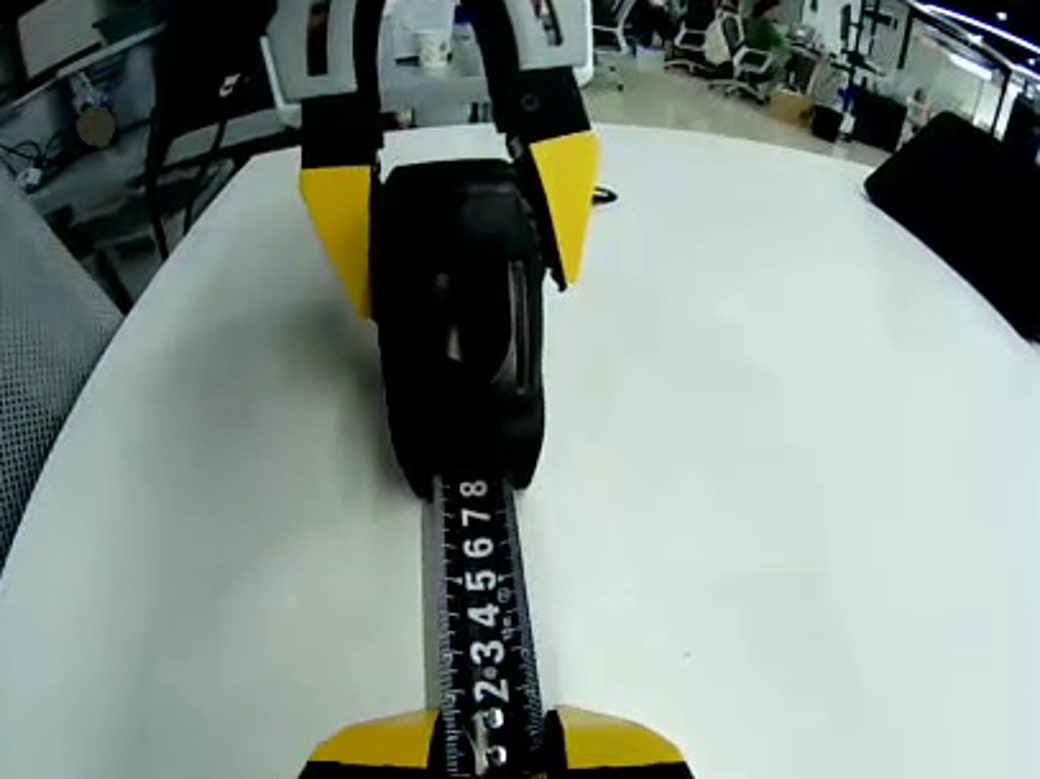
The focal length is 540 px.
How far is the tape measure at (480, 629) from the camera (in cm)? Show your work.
Physical size: about 2.2 cm
Edge pixels: (439, 633), (530, 625)
Apparent size = sqrt((530 - 439)^2 + (633 - 625)^2) = 91 px
Depth = focal length * physical size / apparent size = 540 * 2.2 / 91 = 13.1 cm
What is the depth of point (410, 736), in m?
0.09
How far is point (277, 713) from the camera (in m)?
0.13
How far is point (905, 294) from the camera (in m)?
0.26
